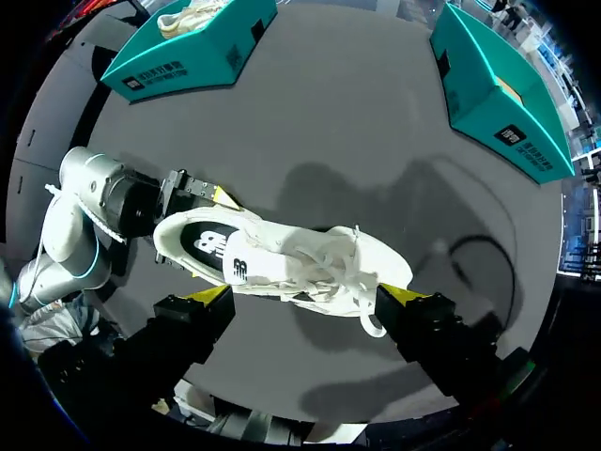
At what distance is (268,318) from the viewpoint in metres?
0.26

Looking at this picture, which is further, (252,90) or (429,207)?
(252,90)

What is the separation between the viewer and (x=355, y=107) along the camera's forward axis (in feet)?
0.89

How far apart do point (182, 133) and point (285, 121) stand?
19.6 centimetres

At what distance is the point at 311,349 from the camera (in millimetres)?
252

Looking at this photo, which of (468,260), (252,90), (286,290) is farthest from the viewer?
(252,90)

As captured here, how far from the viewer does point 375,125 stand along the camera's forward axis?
267mm

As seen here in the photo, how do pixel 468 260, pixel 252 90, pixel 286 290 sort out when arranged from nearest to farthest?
pixel 286 290
pixel 468 260
pixel 252 90

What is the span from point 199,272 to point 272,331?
0.485 feet

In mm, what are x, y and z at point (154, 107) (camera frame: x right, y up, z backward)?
(-346, 251, -309)

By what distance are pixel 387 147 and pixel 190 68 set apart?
36.1 cm

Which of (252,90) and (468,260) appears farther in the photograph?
(252,90)

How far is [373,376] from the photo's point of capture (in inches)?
9.41

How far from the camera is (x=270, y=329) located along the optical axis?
10.17 inches

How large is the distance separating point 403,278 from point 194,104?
0.44 m

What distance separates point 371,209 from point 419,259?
10.5 cm

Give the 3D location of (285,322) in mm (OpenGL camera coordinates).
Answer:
(-27, -153, -257)

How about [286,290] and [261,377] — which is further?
[261,377]

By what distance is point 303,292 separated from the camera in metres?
0.18

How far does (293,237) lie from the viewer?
18.2 centimetres

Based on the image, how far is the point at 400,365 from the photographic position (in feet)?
0.78

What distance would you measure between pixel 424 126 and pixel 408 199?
133 mm

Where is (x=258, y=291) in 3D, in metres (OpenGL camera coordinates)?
(-0.041, -0.067, -0.166)
